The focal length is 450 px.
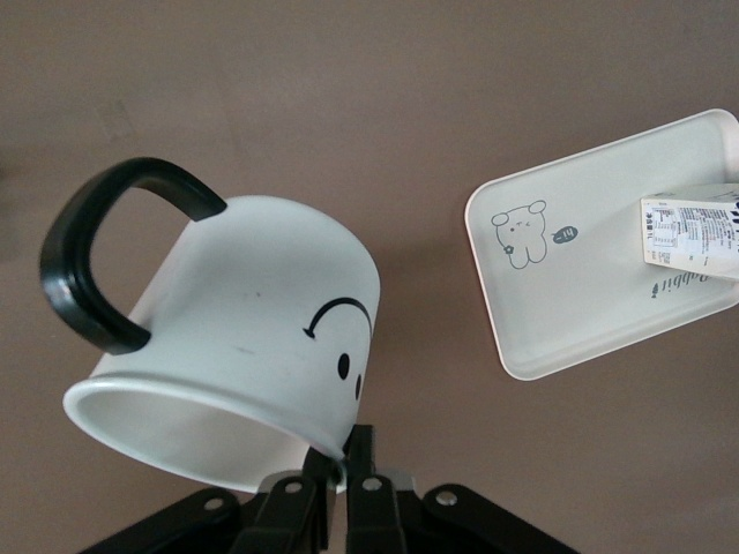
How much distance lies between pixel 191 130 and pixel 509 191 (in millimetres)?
305

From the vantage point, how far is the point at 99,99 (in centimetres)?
38.1

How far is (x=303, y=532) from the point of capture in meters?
0.10

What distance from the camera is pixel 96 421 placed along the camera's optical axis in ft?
0.44

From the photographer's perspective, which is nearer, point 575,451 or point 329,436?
point 329,436

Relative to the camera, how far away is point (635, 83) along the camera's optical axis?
1.450 ft

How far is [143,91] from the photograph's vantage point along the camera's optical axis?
1.260ft

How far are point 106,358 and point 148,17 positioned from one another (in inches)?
14.68

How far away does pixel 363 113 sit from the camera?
0.41 metres

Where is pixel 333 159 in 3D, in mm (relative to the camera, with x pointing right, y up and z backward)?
(-37, 114, -417)

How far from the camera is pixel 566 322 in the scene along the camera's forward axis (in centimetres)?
48.4

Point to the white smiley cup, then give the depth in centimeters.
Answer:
[267,313], 12.7 centimeters

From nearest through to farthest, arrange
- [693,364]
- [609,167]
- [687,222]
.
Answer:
[687,222] < [609,167] < [693,364]

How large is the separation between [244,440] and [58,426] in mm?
372

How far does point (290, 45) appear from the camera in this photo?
1.287ft

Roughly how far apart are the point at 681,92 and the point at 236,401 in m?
0.54

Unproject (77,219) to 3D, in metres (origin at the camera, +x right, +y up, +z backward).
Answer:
(-0.068, 0.014, -0.103)

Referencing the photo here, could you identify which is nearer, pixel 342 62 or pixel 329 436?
pixel 329 436
